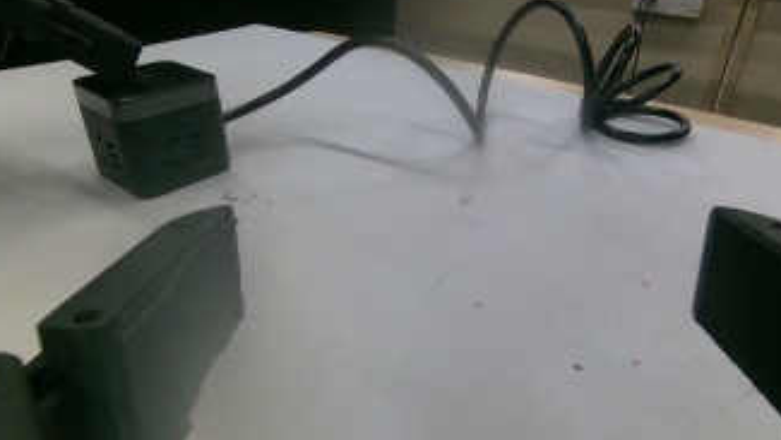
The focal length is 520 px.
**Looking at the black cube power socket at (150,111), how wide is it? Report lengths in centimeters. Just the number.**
7.1

